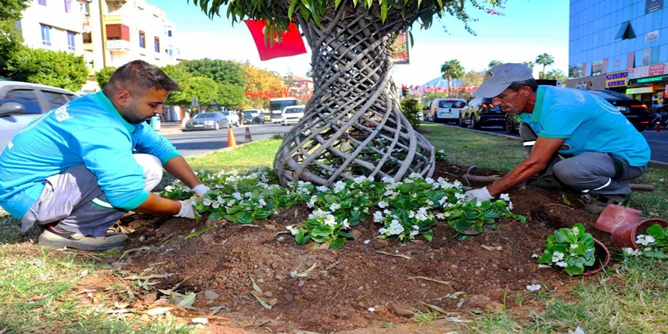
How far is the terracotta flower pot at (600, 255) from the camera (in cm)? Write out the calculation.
Edge pixels: (596, 238), (585, 275)
Real size ≈ 18.8 cm
Size in pixels = √((596 − 585)² + (275 − 238)²) = 39 px
Focal length ≈ 470 px
Distance = focal length × real size / size in pixels = 470 × 18.8 / 39 = 226.6 cm
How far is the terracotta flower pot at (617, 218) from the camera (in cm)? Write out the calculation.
Edge pixels: (597, 218), (641, 218)
Real size ≈ 23.7 cm
Size in pixels = 641 − 597 = 44 px
Distance = focal length × real size / size in pixels = 470 × 23.7 / 44 = 253.2 cm
